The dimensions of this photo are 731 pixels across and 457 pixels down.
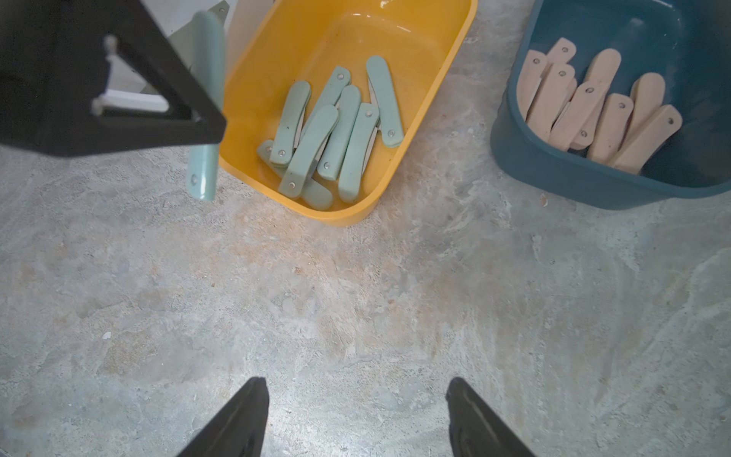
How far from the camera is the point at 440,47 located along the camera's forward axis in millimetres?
277

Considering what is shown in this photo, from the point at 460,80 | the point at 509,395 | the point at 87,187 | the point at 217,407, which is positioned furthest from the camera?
the point at 87,187

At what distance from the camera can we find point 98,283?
0.277 metres

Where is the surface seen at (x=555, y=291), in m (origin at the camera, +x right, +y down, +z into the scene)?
(0.180, 0.043, 0.229)

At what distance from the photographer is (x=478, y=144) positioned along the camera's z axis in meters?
0.262

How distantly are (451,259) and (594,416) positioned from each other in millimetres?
160

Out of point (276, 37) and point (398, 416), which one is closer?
point (398, 416)

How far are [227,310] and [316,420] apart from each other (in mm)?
129

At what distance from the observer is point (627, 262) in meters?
0.228

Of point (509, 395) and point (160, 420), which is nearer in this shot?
point (509, 395)

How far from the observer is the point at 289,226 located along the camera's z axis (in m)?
0.267

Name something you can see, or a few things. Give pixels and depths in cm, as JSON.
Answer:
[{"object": "dark blue box", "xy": [553, 173], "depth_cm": 20.7}]

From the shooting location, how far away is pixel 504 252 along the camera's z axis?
0.788 feet

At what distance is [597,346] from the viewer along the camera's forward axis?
21.8cm

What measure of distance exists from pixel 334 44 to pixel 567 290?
0.337 meters

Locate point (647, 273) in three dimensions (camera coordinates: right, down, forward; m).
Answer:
(0.257, 0.026, 0.225)

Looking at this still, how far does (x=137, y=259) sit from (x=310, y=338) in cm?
20.8

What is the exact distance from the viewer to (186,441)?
0.236 m
